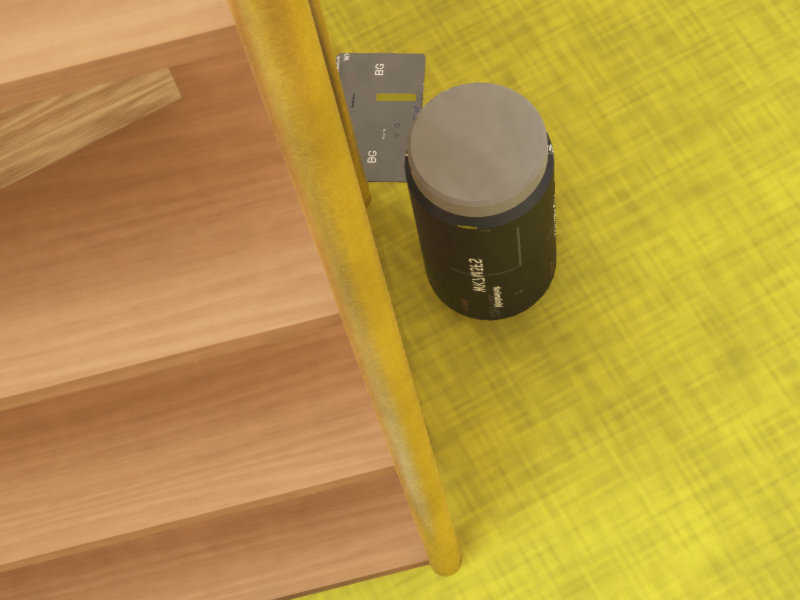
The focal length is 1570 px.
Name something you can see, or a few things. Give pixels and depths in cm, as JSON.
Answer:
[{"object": "jar", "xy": [483, 199], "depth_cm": 73.7}]

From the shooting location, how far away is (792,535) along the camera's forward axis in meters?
0.805

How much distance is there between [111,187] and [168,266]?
37mm

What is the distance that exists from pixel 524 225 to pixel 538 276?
0.242 feet

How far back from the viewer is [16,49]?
350mm

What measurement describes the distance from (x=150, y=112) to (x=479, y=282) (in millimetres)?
310

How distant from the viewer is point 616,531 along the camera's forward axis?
81.5cm

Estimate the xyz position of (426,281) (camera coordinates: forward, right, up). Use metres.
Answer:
(0.881, 0.015, 0.010)

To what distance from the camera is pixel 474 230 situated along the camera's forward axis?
756 mm

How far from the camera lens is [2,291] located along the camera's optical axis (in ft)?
1.694

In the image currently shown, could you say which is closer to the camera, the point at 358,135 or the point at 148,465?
the point at 148,465

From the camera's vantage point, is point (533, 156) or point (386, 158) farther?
point (386, 158)

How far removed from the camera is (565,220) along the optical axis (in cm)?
88.7

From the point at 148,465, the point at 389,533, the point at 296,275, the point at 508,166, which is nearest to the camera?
the point at 296,275

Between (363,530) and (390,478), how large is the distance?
0.102ft

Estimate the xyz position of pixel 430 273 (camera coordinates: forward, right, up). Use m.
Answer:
(0.847, 0.016, 0.014)

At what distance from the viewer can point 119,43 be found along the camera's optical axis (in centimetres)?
34.8

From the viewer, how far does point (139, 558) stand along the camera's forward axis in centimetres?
82.5
